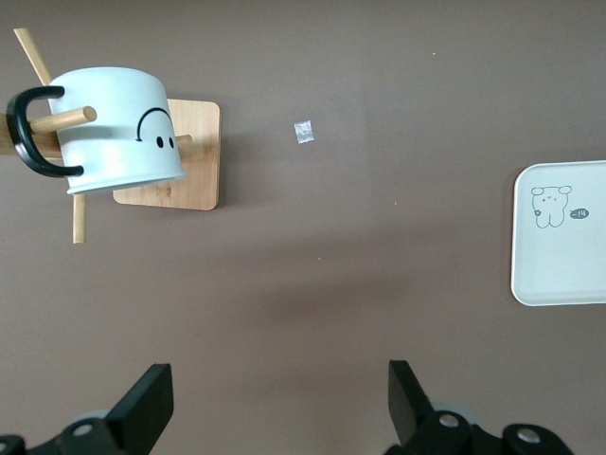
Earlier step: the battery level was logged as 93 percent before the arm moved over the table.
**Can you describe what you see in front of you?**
A mug with a black handle and a simple face hangs upside down on a wooden peg stand at the left. A white tray with an animal drawing sits at the right edge, and a small pale scrap lies on the brown-grey surface between them. Your two black gripper fingers show at the bottom.

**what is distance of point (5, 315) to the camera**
0.609 m

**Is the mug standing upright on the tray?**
No, the mug is hanging on the wooden stand.

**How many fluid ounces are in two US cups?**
Two US cups contain 16 US fluid ounces.

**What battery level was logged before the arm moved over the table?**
The logged battery level was 93 percent.

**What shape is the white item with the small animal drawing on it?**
A rectangle with rounded corners

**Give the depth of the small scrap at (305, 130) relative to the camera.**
0.545 m

